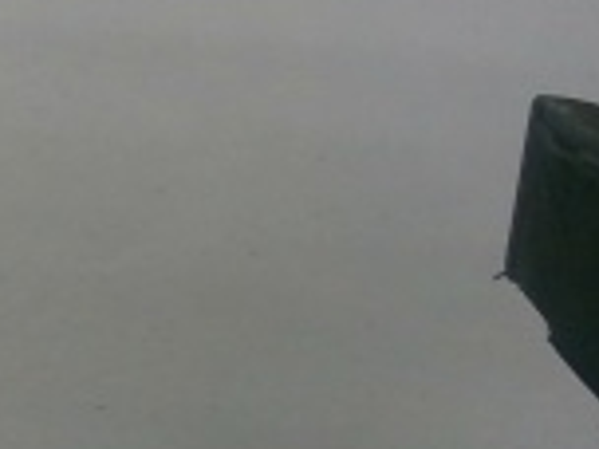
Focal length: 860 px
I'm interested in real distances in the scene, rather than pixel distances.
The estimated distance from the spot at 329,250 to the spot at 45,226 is 2.2 inches.
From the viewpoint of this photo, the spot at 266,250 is 6.7 inches away.
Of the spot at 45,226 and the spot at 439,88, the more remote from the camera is the spot at 439,88.
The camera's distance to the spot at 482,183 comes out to 7.4 inches.
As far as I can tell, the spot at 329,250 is 6.8 inches from the camera.
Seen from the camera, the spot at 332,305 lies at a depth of 6.6 inches.
